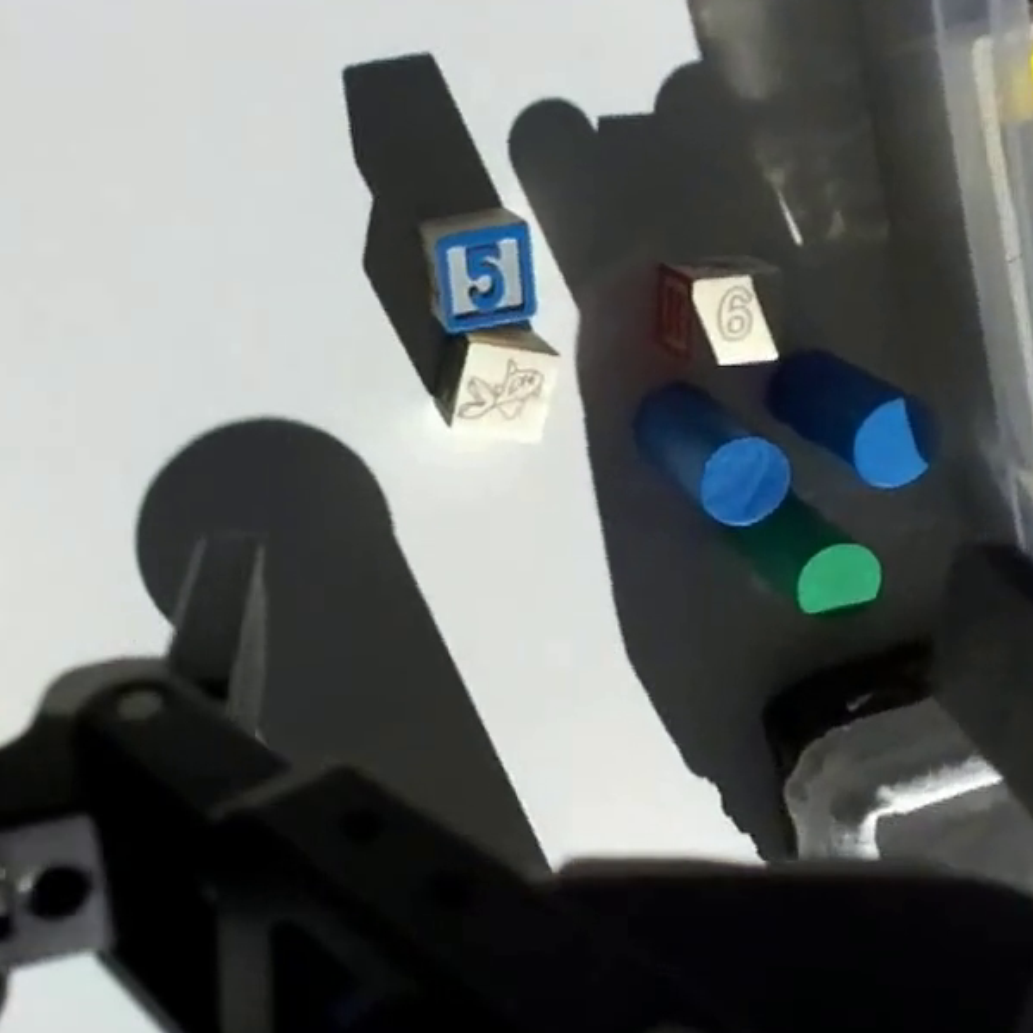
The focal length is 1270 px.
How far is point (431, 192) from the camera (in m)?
0.404
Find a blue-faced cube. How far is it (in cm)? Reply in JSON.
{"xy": [478, 247], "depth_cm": 38.1}
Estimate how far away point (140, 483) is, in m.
0.424
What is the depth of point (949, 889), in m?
0.095
